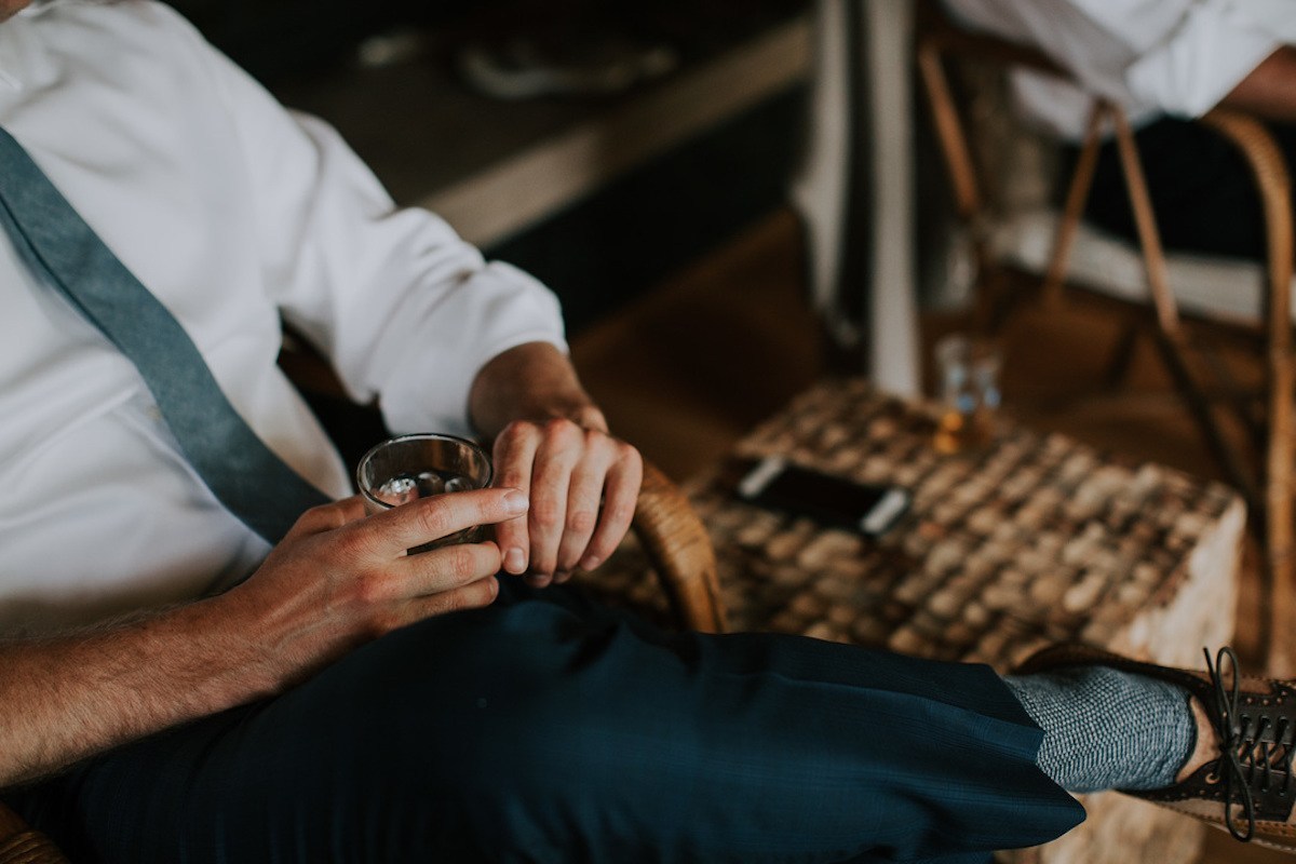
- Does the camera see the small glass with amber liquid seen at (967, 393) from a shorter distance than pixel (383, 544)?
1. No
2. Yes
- 1
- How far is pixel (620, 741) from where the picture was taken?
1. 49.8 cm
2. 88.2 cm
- 2
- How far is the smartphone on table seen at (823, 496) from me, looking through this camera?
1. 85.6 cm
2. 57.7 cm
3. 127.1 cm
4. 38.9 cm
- 3
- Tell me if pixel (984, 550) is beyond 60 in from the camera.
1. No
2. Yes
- 1
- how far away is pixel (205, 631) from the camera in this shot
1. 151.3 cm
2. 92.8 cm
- 2
